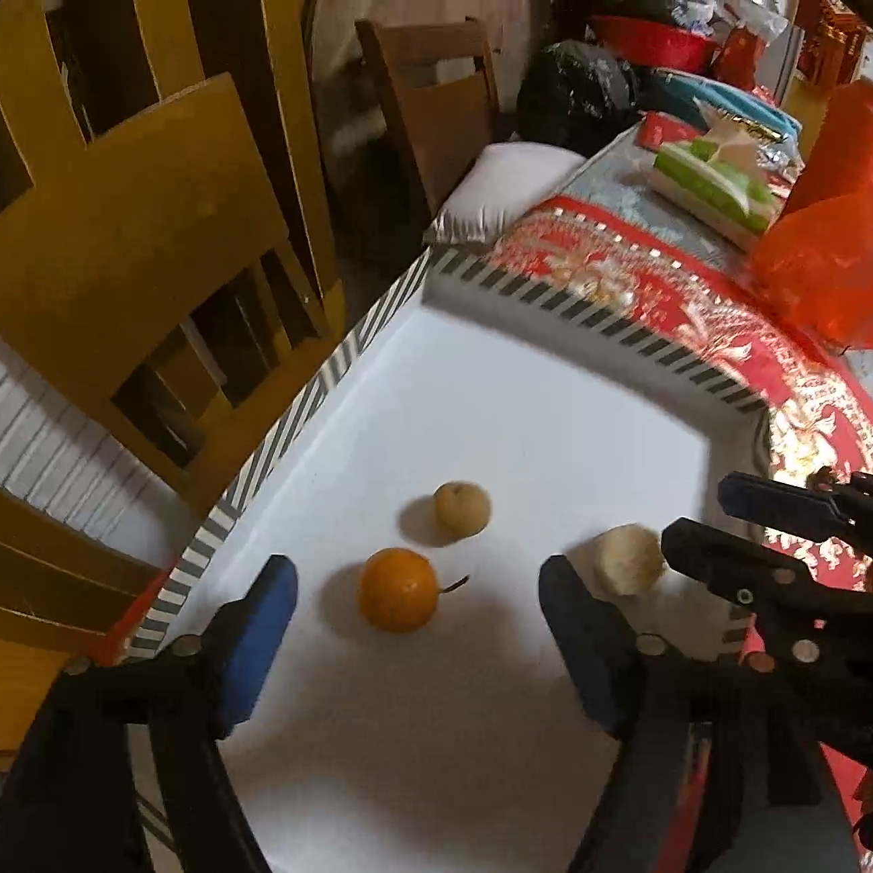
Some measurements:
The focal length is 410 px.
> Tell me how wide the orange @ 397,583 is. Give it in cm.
3.0 cm
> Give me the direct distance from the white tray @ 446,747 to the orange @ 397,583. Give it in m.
0.078 m
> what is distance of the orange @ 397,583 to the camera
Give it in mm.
145 mm
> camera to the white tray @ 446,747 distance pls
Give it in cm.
13.9 cm
